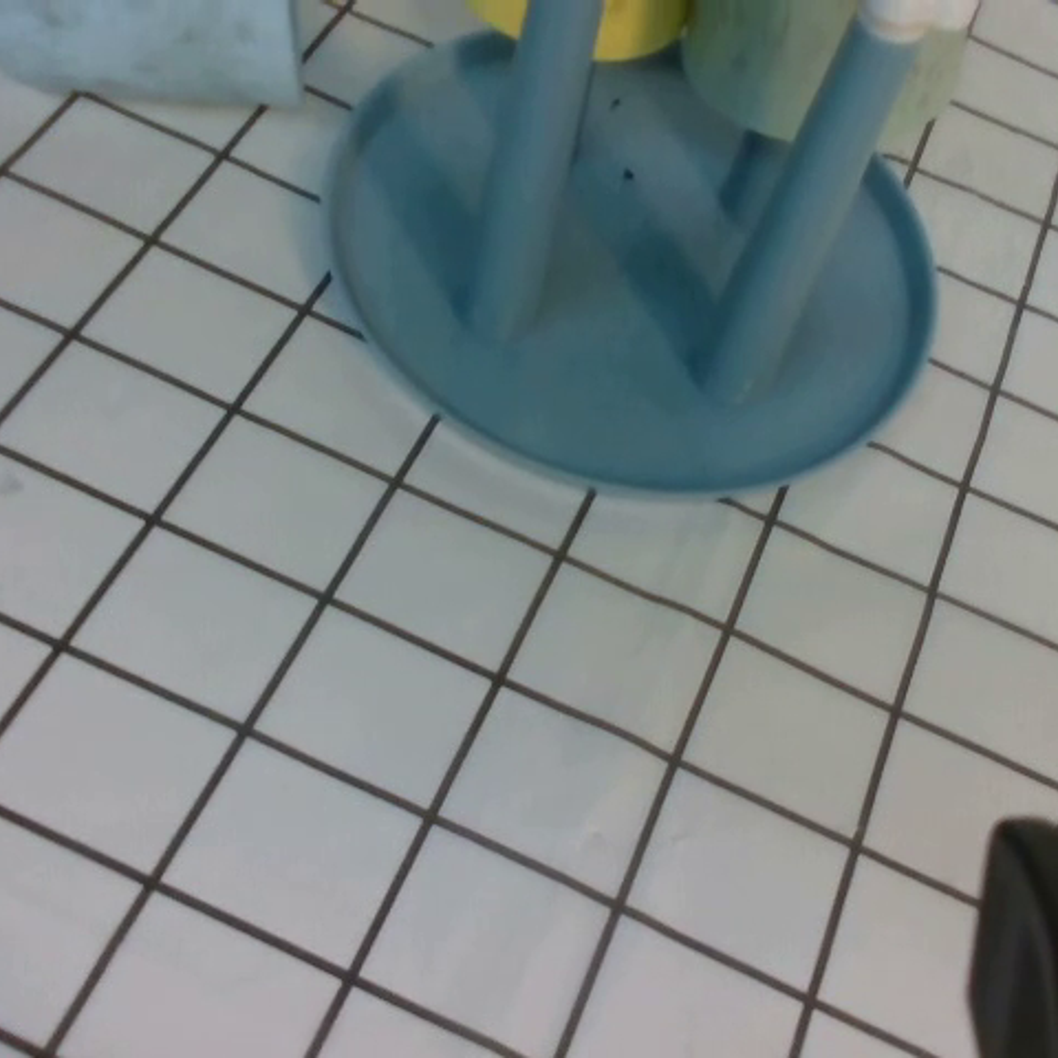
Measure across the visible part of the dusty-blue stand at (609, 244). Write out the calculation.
Physical size ≈ 18.6 cm
Edge pixels: (332, 219), (933, 275)
Size in pixels = √((933 − 332)² + (275 − 219)²) = 604 px
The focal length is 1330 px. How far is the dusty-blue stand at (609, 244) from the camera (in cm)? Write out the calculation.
Distance = focal length × physical size ÷ size in pixels = 1330 × 18.6 ÷ 604 = 41.0 cm
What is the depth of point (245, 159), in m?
0.406
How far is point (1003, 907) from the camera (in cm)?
11.0
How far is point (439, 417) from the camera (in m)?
0.371
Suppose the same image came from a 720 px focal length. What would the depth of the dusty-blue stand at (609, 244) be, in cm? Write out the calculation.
Distance = focal length × physical size ÷ size in pixels = 720 × 18.6 ÷ 604 = 22.2 cm
